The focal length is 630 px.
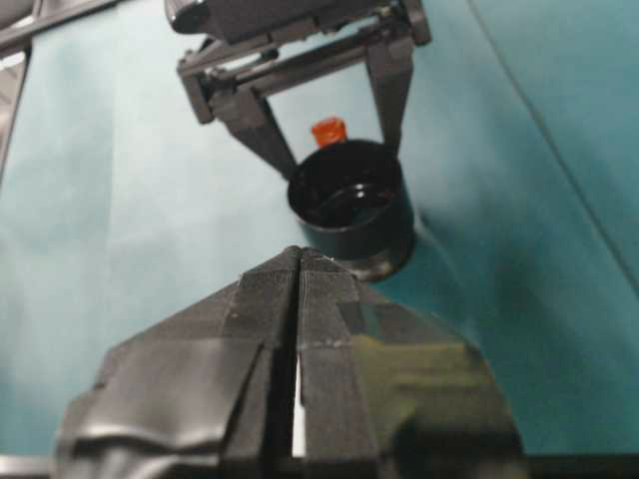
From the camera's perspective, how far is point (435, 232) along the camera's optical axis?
41.8 centimetres

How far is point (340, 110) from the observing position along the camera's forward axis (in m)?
0.52

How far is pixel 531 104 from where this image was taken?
1.520ft

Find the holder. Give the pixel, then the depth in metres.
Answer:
(349, 205), 0.402 metres

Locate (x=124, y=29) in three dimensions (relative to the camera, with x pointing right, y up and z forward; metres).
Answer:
(-0.237, 0.274, 0.706)

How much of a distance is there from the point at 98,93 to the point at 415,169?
1.213 feet

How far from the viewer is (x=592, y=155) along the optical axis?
42.0cm

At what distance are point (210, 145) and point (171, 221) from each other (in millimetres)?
83

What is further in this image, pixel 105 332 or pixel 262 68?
pixel 105 332

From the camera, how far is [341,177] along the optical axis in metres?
0.40

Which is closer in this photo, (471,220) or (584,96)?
(471,220)

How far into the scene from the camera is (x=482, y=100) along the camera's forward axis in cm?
47.9

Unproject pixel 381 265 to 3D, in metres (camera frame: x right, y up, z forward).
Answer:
(0.030, 0.002, 0.386)

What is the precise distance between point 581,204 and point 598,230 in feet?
0.08

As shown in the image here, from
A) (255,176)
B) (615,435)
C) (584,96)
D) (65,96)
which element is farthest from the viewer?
(65,96)

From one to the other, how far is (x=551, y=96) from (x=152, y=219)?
0.32 metres

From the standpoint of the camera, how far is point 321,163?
0.38 m

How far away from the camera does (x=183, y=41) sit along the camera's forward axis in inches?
25.72
